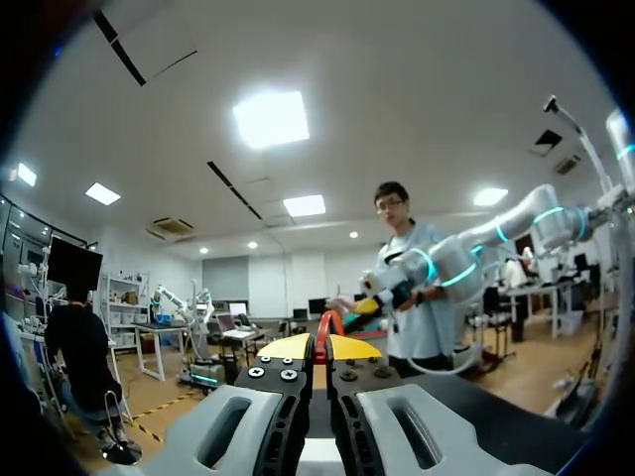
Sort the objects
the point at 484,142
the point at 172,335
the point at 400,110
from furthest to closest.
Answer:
the point at 172,335 → the point at 484,142 → the point at 400,110

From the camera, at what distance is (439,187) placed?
9.825 ft

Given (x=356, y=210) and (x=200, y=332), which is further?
(x=356, y=210)

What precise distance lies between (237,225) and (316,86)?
3068 mm

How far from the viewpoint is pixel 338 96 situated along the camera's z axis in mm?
1439

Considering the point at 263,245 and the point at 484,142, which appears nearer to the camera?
the point at 484,142

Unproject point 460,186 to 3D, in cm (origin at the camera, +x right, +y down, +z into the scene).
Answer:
(239.8, -101.3, 297.6)

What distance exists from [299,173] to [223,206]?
1.405 m

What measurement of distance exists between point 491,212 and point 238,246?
6.166 m

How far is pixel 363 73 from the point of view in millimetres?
1206

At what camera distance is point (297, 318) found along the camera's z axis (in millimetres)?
4396

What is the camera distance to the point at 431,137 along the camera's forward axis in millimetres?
1903

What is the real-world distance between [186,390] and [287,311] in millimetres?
3373

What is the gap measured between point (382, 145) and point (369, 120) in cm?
41.9

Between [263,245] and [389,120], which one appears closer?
[389,120]

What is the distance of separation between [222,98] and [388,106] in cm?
143.8

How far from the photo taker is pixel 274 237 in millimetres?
4415

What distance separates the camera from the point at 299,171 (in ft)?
8.035

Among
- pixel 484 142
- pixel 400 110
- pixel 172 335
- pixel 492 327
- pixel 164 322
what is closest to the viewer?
pixel 400 110

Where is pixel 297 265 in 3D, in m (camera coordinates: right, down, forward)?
(-0.620, 0.492, 5.122)

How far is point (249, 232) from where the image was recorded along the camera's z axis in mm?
4042

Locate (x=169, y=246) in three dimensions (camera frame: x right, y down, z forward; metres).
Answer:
(-3.698, 0.028, 4.101)

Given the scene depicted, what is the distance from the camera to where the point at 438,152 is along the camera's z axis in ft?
7.062
